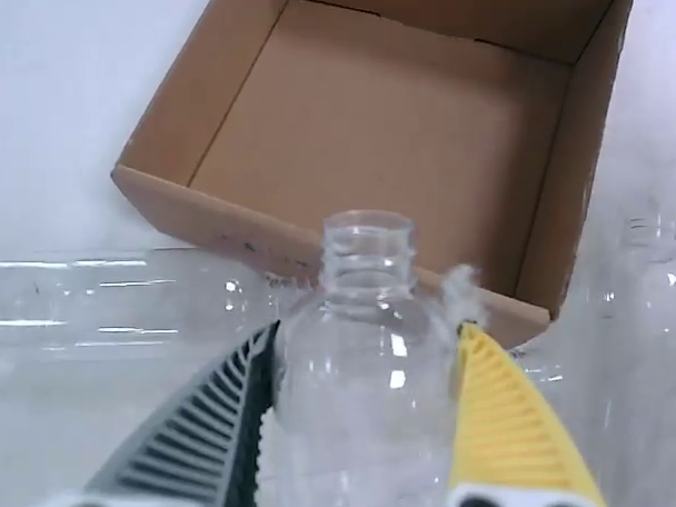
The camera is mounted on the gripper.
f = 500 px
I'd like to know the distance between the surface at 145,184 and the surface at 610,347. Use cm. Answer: 18.2
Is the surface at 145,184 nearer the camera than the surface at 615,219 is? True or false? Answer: true
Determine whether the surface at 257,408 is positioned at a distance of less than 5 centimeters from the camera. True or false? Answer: false
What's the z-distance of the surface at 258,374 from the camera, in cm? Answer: 11.1
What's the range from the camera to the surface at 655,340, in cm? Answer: 19.1
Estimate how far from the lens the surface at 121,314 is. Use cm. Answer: 20.8
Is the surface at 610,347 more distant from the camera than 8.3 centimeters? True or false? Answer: true
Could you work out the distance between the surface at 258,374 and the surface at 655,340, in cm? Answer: 15.9
